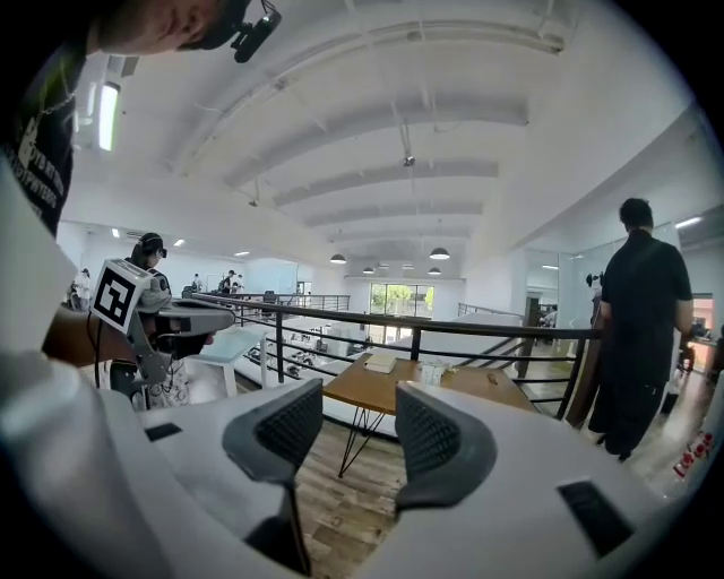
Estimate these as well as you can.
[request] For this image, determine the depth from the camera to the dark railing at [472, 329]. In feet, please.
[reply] 3.4
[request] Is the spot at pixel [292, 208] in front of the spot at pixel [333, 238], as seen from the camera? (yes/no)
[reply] Yes.
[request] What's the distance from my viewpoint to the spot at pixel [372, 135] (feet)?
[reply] 7.1
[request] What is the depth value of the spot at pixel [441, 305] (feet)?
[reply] 19.2
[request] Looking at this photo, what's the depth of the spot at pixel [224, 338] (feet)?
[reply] 3.9
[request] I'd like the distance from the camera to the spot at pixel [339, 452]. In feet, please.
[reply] 3.3
